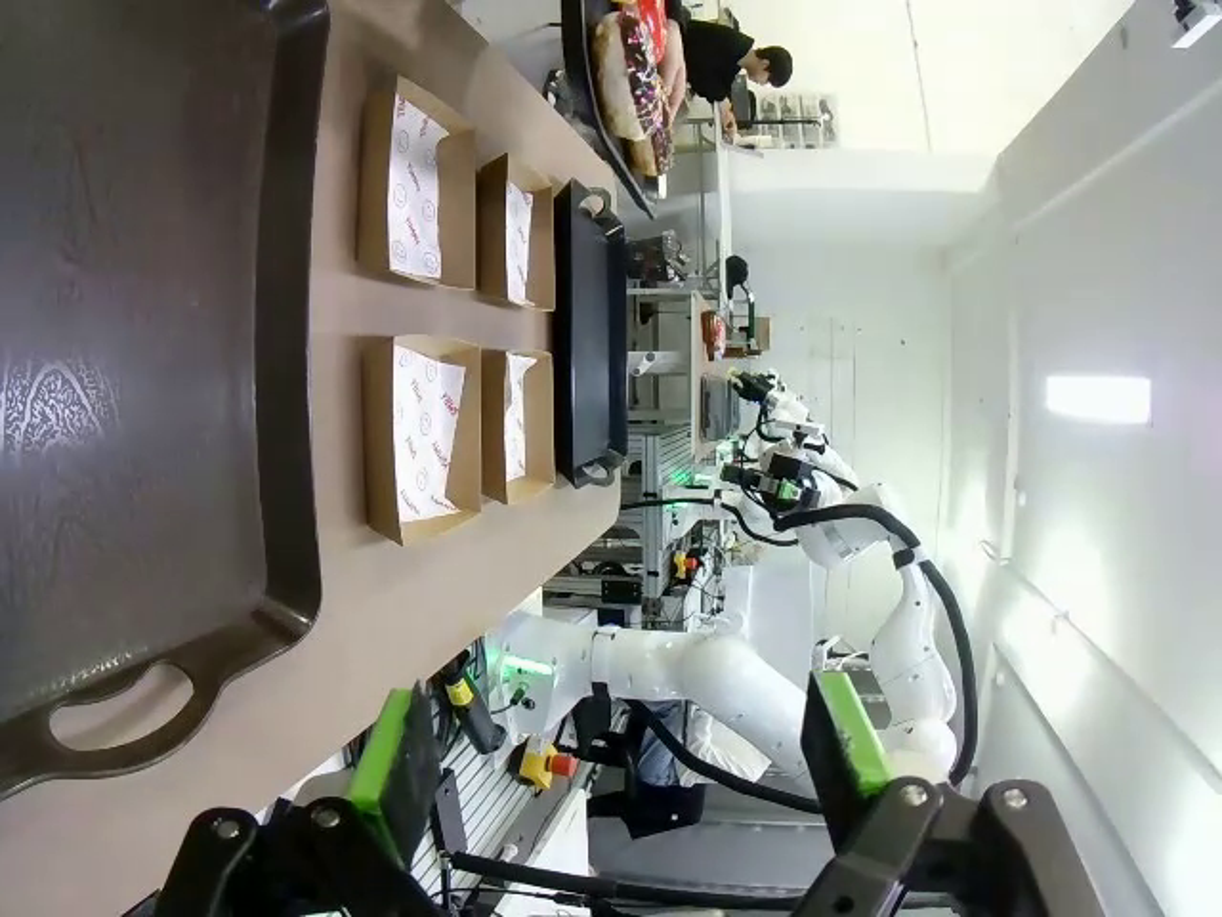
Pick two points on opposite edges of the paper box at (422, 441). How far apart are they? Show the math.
True span ≈ 16.0 cm
Edge pixels: (422, 337), (422, 539)
Span in the image = 539 - 337 = 202 px
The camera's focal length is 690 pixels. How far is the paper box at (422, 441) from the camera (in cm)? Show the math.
Distance = focal length × true span / span in the image = 690 × 16.0 / 202 = 54.7 cm
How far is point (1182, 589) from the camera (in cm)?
198.1
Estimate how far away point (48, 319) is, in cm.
21.3
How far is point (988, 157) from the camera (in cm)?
392.7
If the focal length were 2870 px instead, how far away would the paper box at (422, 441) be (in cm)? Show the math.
Distance = focal length × true span / span in the image = 2870 × 16.0 / 202 = 227.3 cm
